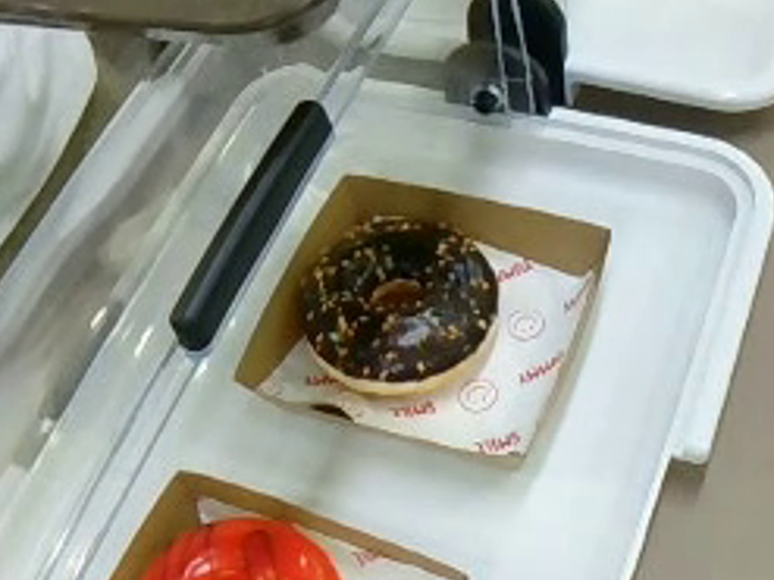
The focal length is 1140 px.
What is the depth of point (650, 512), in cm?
46.9
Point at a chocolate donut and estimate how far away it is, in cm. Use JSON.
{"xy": [402, 296], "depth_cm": 52.5}
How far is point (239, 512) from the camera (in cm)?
48.3
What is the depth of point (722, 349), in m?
0.498
